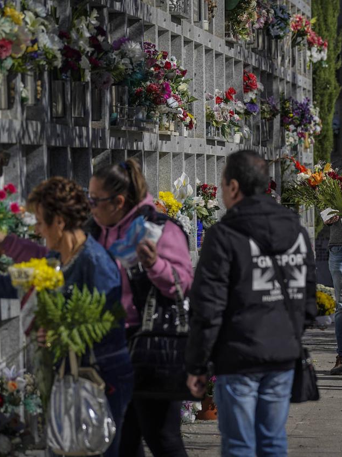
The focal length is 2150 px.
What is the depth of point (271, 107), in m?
19.148
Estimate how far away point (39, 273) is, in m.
7.434
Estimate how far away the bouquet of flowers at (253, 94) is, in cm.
1753.1
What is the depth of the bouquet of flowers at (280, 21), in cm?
1940.6
